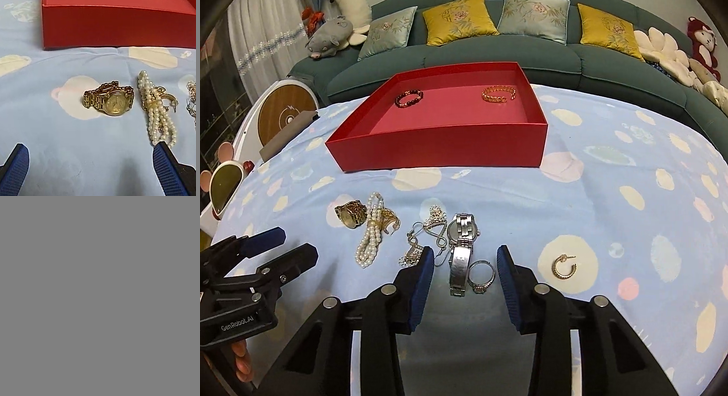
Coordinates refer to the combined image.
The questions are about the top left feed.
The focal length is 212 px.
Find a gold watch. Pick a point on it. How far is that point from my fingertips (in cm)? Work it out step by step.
Where the fingertips would meet: pixel (91, 148), depth: about 13.1 cm
Gold watch: pixel (111, 99), depth: about 16.1 cm
Ahead = object depth - fingertip depth = 16.1 - 13.1 = 3.0 cm
Right of the fingertips: about 1.6 cm
Down from the fingertips: about -3.0 cm
Distance = sqrt(ahead^2 + right^2 + down^2) = sqrt(3.0^2 + 1.6^2 + (-3.0)^2) = 4.5 cm
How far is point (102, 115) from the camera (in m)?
0.166
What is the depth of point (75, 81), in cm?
18.1
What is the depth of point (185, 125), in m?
0.168
